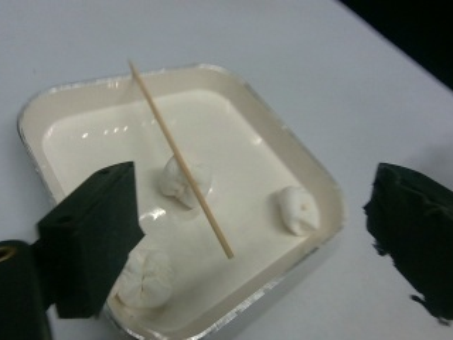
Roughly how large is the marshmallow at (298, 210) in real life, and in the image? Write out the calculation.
True span ≈ 3.1 cm
Endpoints: (290, 185), (306, 234)
Span in pixels = √((306 - 290)² + (234 - 185)²) = 52 px
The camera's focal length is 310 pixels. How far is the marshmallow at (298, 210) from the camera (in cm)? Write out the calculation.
Depth = focal length × true span / span in pixels = 310 × 3.1 / 52 = 18.5 cm
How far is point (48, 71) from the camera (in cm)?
20.3
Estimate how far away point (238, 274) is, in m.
0.159
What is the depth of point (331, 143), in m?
0.253
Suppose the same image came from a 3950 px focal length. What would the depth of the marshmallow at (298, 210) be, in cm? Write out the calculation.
Depth = focal length × true span / span in pixels = 3950 × 3.1 / 52 = 235.5 cm
